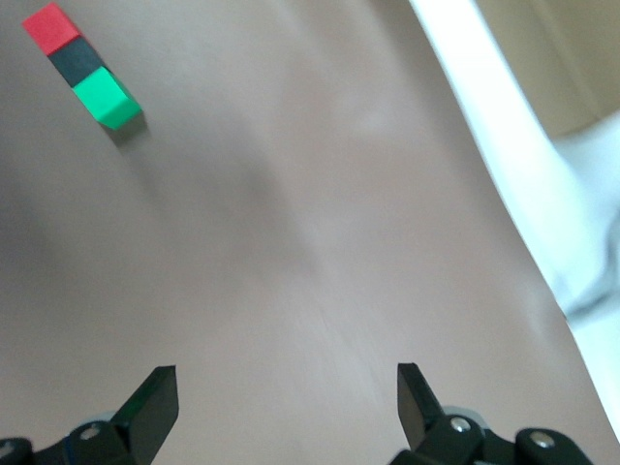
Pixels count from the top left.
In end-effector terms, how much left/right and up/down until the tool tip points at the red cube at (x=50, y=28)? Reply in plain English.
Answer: 211 millimeters to the left and 216 millimeters up to line up with the red cube at (x=50, y=28).
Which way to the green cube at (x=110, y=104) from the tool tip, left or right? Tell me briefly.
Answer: The green cube at (x=110, y=104)? left.
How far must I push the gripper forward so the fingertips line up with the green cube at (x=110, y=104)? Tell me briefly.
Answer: 185 millimeters in the pointing direction.
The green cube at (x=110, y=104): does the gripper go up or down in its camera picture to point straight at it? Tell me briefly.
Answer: Go up.
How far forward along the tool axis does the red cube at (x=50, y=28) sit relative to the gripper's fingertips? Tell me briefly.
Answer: Around 182 millimeters forward.
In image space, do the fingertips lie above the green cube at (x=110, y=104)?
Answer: No.
